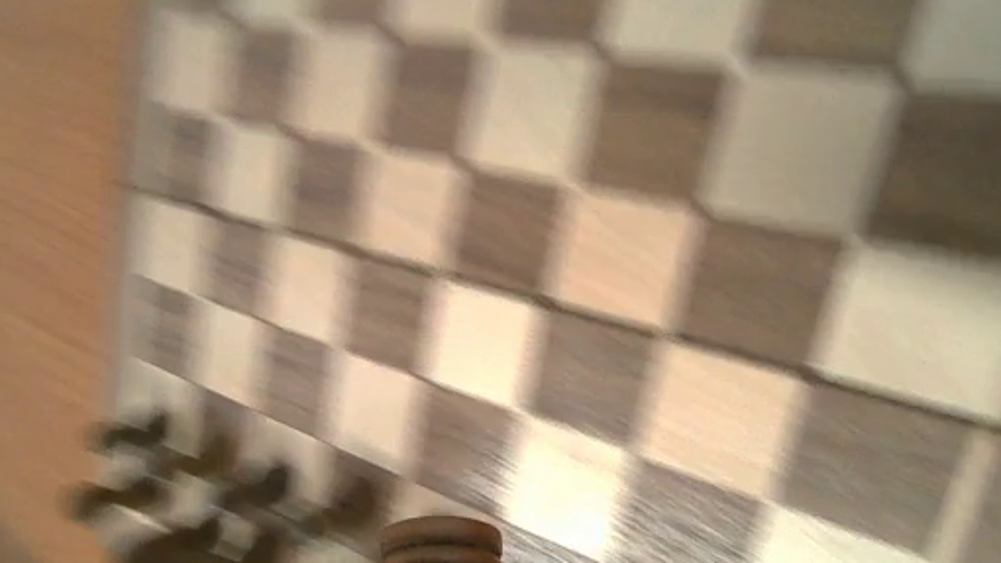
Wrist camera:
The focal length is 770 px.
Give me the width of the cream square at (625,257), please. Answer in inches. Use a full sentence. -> Width-wise, the cream square at (625,257) comes in at 1.2 inches.
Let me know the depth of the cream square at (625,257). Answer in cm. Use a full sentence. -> The camera sees the cream square at (625,257) at a depth of 17.4 centimetres.
